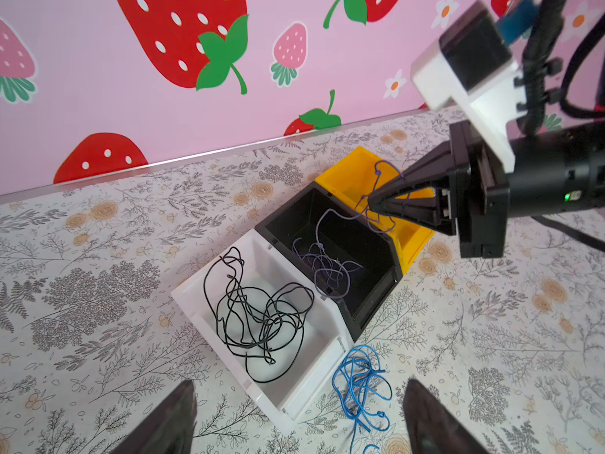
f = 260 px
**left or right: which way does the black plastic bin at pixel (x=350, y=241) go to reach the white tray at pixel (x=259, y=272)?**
left

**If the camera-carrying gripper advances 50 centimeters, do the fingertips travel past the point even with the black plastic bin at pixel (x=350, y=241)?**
yes

